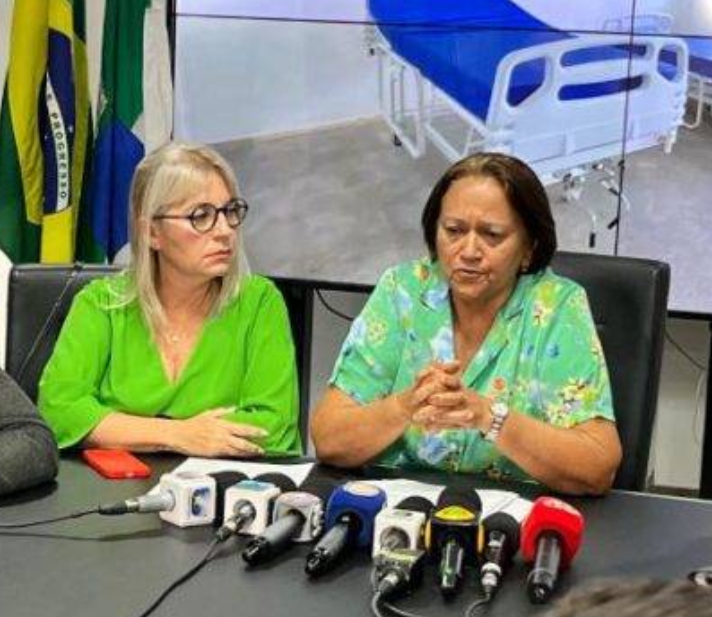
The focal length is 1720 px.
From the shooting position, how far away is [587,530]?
2573 mm

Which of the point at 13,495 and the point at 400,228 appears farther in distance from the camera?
the point at 400,228

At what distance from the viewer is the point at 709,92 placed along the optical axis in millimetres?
4425

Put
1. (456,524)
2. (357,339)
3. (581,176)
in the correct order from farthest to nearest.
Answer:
(581,176) → (357,339) → (456,524)

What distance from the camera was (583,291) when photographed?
301 centimetres

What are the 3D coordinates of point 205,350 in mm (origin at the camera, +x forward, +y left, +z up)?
(3052, 267, -75)

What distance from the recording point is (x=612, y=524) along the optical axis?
102 inches

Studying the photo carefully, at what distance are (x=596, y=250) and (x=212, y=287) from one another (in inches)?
65.6

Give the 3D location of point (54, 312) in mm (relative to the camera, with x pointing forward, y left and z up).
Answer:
(3164, 558, -8)

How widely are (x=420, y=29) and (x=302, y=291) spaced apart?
763mm

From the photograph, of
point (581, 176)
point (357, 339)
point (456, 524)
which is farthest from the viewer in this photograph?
point (581, 176)

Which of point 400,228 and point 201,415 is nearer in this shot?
point 201,415

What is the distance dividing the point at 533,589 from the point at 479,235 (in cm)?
79

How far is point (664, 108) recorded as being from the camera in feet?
14.6

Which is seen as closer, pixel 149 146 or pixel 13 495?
pixel 13 495

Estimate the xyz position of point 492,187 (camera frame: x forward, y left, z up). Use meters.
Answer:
(2.87, -0.22, 0.20)

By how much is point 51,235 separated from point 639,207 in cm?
153

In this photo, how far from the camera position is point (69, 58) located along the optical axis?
4.57 meters

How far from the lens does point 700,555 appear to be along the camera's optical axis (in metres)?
2.47

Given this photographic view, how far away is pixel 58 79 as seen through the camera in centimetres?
459

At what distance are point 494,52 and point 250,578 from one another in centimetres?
249

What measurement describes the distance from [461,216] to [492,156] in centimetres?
12

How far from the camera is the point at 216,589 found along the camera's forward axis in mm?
2242
